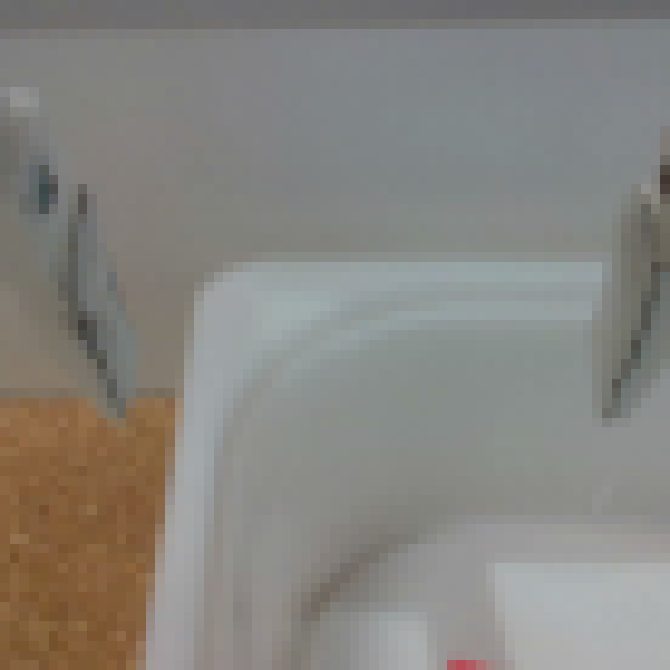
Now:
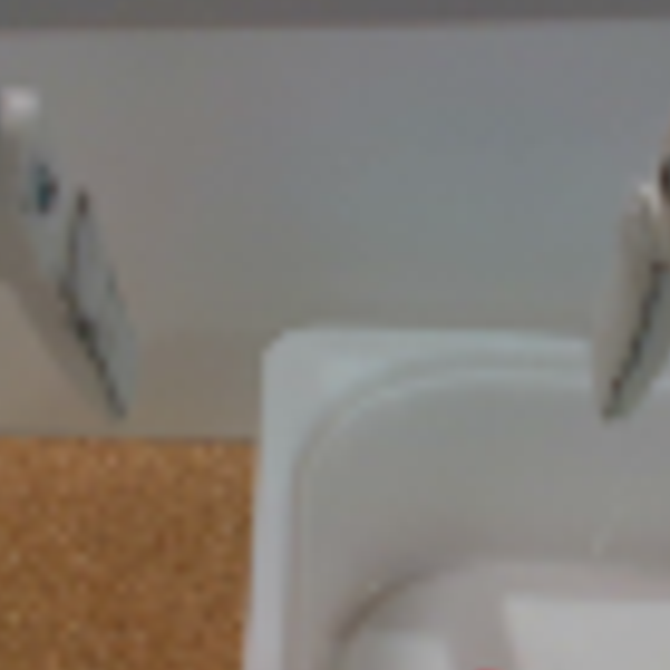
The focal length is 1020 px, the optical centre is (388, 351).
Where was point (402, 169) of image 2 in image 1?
[359, 78]
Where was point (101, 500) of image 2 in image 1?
[47, 468]
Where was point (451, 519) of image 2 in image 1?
[429, 476]
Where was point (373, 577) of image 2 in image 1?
[344, 544]
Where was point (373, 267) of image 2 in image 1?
[336, 193]
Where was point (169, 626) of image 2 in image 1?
[115, 608]
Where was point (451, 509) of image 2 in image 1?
[428, 465]
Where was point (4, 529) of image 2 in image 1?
out of view
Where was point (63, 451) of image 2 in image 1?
[7, 415]
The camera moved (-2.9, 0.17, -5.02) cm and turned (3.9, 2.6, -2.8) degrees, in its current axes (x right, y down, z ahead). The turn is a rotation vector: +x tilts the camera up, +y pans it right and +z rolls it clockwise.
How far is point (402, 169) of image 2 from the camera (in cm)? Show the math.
Match in image 1: (359, 78)
Lens distortion: small
Corrected for the turn = (359, 78) rotated by (-3.9, -2.6, 2.8) degrees = (325, 149)
Shift in x = 325 - 402 = -77 px
Pixels from centre = 325 - 388 = -63 px
Depth = (focal length * move right - pixels from centre * move ahead) / shift = (1020 * (-2.9) - (-63) * (-5.02)) / (-77) = (-2958 - 316.26) / (-77) = -3274.26 / (-77) = 42.5 cm
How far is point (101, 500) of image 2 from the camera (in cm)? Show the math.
Match in image 1: (47, 468)
Lens distortion: small
Corrected for the turn = (47, 468) rotated by (-3.9, -2.6, 2.8) degrees = (-16, 523)
Shift in x = -16 - 101 = -117 px
Pixels from centre = -16 - 388 = -404 px
Depth = (focal length * move right - pixels from centre * move ahead) / shift = (1020 * (-2.9) - (-404) * (-5.02)) / (-117) = (-2958 - 2028.08) / (-117) = -4986.08 / (-117) = 42.6 cm
